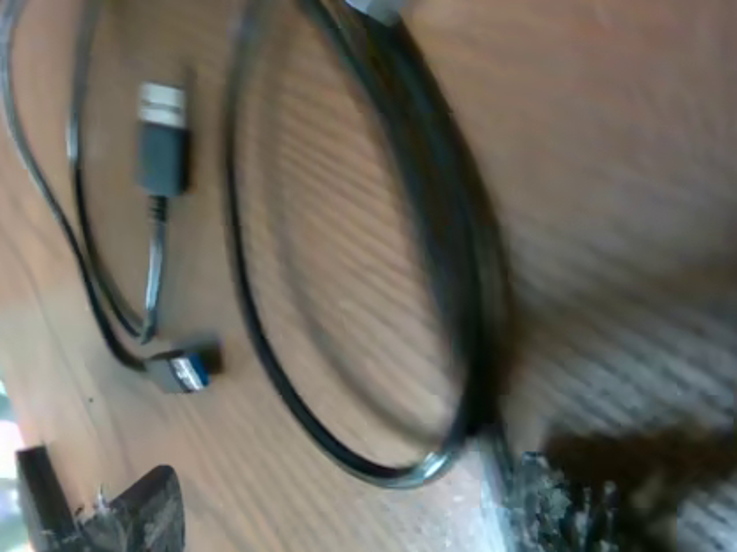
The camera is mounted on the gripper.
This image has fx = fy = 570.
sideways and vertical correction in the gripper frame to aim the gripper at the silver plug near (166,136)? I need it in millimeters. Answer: 51 left and 48 up
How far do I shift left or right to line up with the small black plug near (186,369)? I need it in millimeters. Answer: 48 left
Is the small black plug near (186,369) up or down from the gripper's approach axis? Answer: down
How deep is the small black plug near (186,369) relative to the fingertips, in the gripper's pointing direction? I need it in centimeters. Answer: 8.9
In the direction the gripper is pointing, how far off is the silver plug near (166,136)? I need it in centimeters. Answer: 10.8
